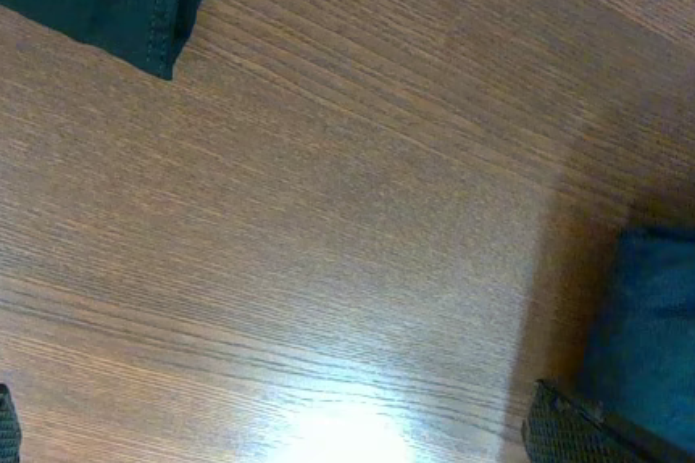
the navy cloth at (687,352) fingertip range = 0.315 meters
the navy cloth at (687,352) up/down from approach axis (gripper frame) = down 0.125 meters
